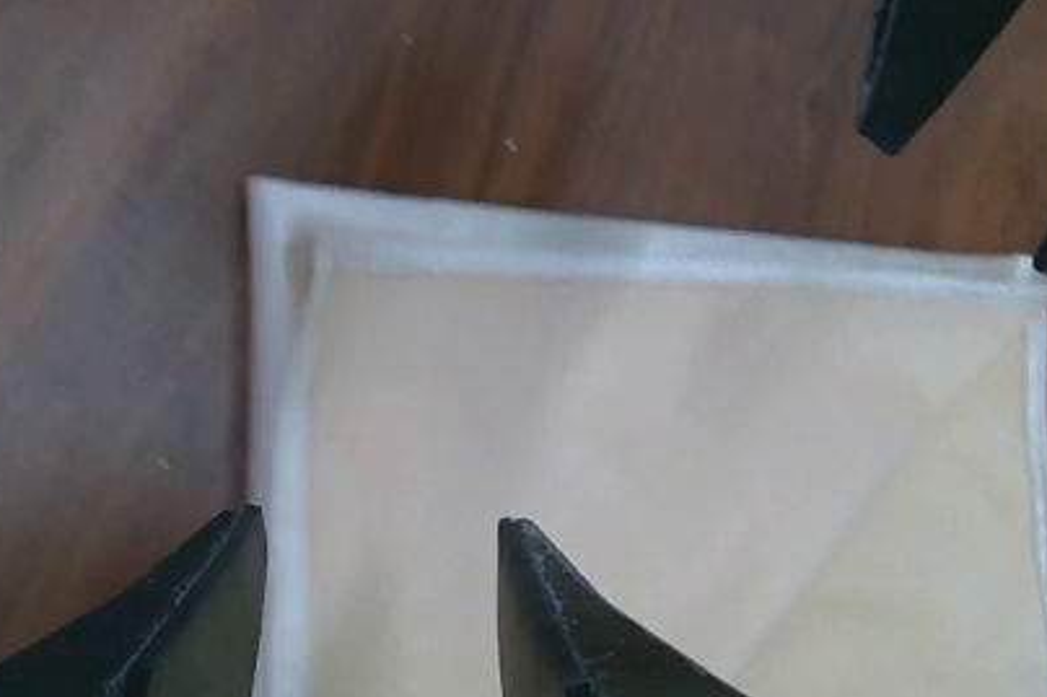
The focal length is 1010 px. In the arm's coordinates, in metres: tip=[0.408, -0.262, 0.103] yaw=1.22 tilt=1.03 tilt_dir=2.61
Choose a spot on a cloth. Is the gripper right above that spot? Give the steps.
Cloth: pixel (783, 441)
Where the gripper would land: (285, 539)
Gap right in the image ≈ 0.137 m
Gap up in the image ≈ 0.027 m
Image right, in the arm's axes = (cos(yaw), sin(yaw)) = (cos(1.22), sin(1.22)) = (0.344, 0.939)
Image up, in the arm's axes = (-sin(yaw), cos(yaw)) = (-0.939, 0.344)
Move = gap right · image right + gap up · image up = 0.137 · (0.344, 0.939) + 0.027 · (-0.939, 0.344) = (0.022, 0.138) m
Target = tip + move = (0.408, -0.262) + (0.022, 0.138) = (0.430, -0.124) m
Length of the move = √(0.022² + 0.138²) = 0.140 m
Lined up (within 0.02 m)? 0.140 ≥ 0.02, so no
